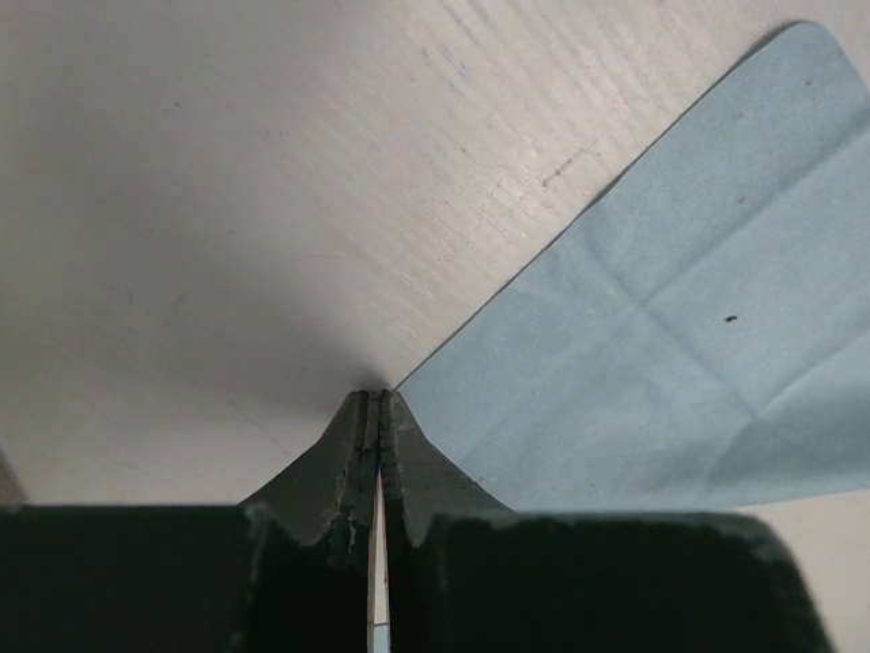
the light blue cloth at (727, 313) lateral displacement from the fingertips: right by 8.6 centimeters
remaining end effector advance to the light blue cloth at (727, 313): 1.5 centimeters
